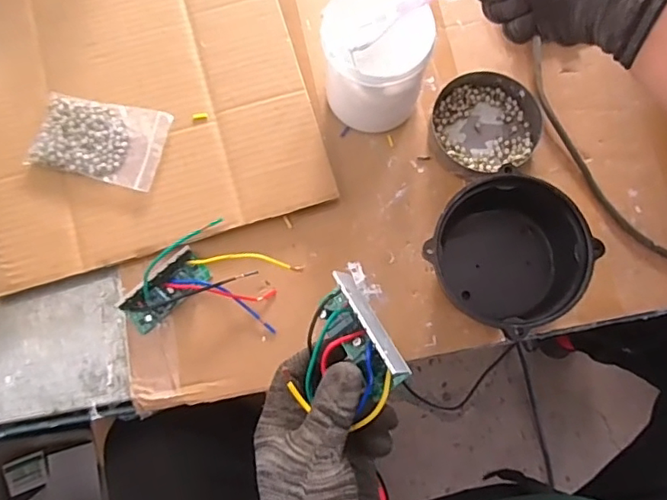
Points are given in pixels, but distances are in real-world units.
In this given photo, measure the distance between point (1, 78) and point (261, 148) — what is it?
0.27 meters

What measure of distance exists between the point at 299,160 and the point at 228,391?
22.2 centimetres

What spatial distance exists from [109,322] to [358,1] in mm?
359

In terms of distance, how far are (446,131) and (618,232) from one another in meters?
0.19

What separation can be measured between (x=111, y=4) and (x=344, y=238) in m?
0.35

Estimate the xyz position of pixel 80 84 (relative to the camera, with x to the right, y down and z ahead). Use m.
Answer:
(-0.247, -0.162, 0.547)

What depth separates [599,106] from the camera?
549 millimetres

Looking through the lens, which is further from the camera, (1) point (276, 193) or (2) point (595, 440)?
(2) point (595, 440)

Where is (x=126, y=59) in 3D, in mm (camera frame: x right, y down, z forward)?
(-206, -190, 556)

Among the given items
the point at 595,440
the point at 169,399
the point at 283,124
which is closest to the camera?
the point at 169,399

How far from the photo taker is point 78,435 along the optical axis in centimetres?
89.5

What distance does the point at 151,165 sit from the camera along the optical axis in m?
0.52

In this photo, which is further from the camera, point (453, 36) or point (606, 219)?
point (453, 36)

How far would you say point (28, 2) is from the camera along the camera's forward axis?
0.58 meters

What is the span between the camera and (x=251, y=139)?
0.53m

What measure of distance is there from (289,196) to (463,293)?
0.18 metres

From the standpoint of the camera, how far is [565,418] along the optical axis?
986 mm

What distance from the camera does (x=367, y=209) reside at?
0.53 meters

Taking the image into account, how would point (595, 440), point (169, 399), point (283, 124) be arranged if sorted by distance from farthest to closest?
1. point (595, 440)
2. point (283, 124)
3. point (169, 399)

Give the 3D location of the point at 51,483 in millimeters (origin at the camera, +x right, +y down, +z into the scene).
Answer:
(-436, 362, 866)

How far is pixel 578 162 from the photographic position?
536 millimetres

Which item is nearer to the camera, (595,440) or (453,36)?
(453,36)

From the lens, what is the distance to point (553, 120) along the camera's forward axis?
54.6 centimetres
